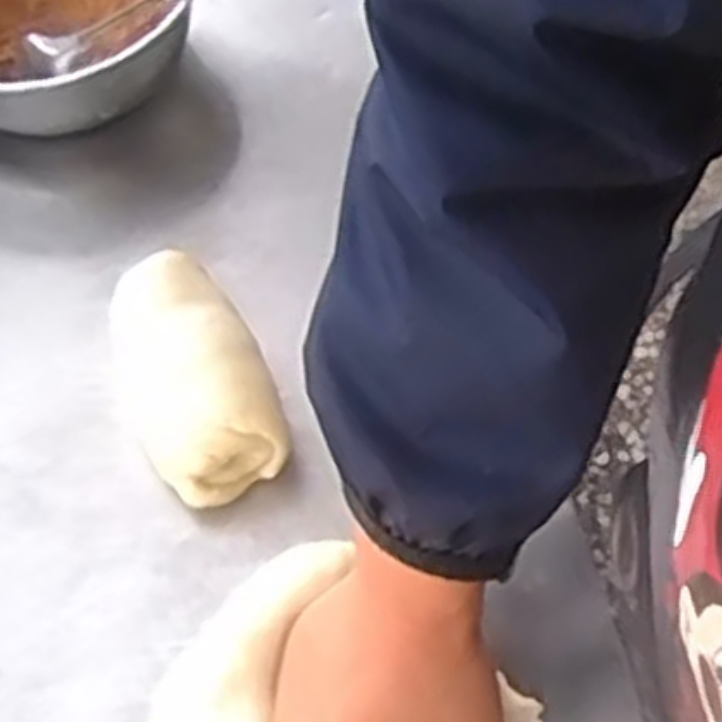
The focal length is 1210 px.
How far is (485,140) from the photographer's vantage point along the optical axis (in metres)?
0.331

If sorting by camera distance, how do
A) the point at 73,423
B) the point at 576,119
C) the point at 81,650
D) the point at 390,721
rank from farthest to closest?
the point at 73,423, the point at 81,650, the point at 390,721, the point at 576,119

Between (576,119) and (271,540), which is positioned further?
(271,540)

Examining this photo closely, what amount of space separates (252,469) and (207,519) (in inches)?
1.28

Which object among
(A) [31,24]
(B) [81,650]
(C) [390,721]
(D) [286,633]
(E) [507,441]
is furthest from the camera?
(A) [31,24]

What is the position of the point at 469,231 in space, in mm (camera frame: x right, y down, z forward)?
(30, -36, 334)

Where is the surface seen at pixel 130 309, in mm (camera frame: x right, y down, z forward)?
(-110, -25, 577)

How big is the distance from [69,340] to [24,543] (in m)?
0.114

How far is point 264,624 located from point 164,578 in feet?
0.264

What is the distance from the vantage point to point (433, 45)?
32.7 centimetres

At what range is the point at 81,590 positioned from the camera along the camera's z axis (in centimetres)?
54.2

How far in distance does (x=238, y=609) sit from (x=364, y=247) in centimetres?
18.0

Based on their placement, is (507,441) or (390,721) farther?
(390,721)

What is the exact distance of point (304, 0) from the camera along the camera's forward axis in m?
0.754

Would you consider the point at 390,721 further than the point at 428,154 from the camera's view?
Yes

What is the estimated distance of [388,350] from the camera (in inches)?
14.67

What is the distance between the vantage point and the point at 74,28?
68.9 cm

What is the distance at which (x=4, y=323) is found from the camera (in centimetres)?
62.7

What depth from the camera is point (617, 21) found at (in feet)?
0.945

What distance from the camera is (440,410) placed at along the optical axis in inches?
14.67

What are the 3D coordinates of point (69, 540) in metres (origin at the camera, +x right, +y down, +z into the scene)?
(-0.131, 0.080, 0.554)

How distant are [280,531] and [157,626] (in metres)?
0.068

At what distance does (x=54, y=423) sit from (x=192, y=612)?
125 millimetres
